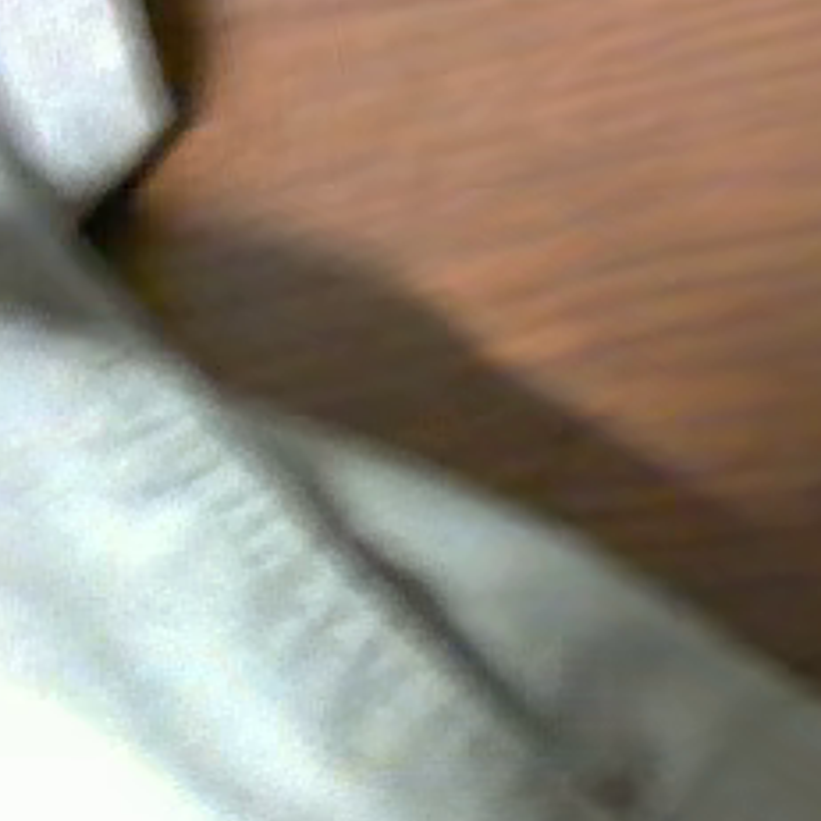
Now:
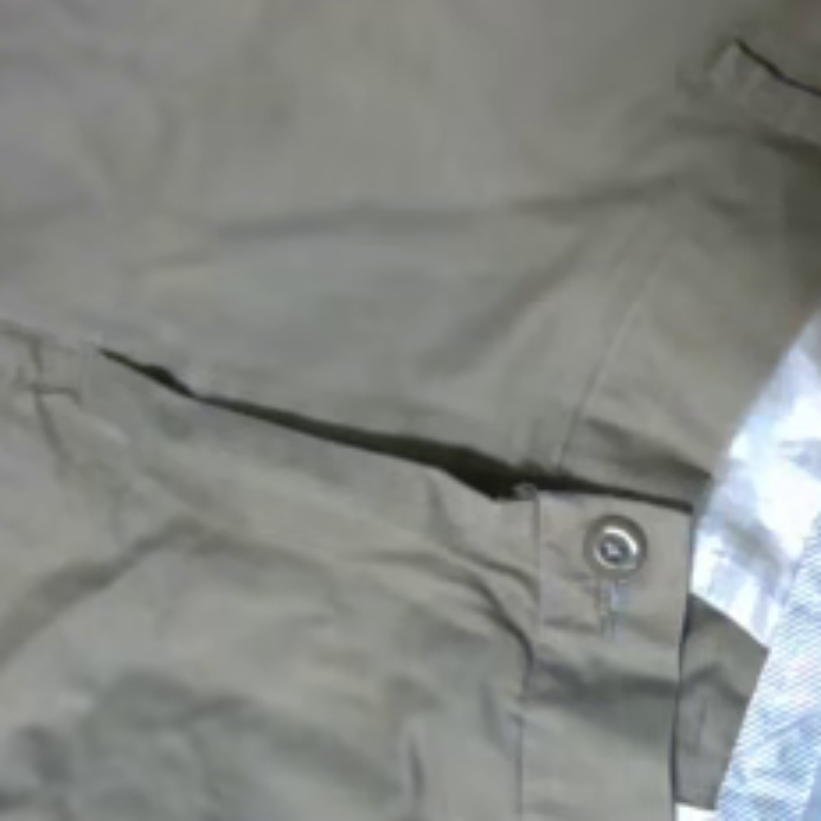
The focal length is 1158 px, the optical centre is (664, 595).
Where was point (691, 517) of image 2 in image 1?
out of view
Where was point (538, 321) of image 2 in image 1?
out of view
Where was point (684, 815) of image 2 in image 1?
out of view
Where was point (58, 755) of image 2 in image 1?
out of view
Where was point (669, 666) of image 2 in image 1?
out of view
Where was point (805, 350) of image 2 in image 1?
out of view
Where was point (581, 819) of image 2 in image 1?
out of view
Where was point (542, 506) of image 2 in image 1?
out of view
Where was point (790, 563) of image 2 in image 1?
out of view
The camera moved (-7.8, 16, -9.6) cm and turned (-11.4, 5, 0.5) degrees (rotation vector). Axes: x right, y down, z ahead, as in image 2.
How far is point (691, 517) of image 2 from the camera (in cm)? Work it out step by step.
Match in image 1: out of view, so can't triangulate
Depth: about 27.8 cm
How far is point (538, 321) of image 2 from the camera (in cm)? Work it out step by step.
Match in image 1: out of view, so can't triangulate
Depth: about 28.8 cm
